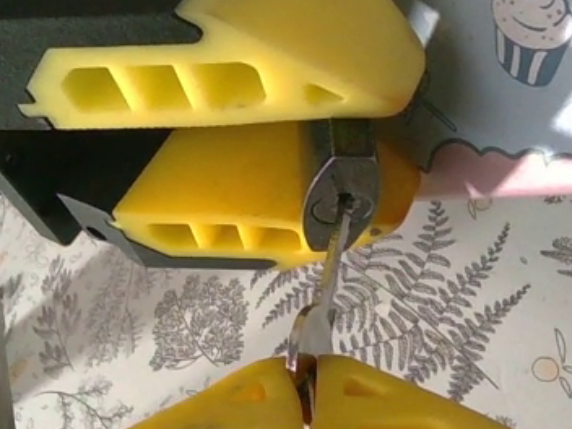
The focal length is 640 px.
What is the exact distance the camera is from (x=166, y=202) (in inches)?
5.35

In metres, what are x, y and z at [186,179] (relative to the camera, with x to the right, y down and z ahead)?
(-0.022, -0.008, 0.138)

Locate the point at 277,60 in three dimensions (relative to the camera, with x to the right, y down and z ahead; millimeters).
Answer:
(-1, -23, 92)

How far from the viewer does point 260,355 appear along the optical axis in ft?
0.914

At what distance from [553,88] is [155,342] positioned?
0.889 feet

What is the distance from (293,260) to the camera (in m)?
0.141

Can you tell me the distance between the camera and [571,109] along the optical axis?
8.8 centimetres

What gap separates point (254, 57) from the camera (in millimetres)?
92

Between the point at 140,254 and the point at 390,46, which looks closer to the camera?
the point at 390,46

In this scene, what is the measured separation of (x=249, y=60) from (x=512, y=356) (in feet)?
0.517

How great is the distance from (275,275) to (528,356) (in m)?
0.127

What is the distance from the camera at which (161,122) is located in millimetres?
107

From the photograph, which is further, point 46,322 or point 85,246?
point 85,246

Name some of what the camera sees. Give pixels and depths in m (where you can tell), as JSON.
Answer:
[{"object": "padlock", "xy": [342, 187], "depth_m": 0.106}, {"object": "key", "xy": [324, 278]}]

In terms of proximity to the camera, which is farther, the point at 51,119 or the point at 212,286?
the point at 212,286

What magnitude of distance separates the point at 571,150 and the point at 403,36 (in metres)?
0.032

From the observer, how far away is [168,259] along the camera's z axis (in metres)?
0.148

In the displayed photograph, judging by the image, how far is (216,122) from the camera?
10.6 cm
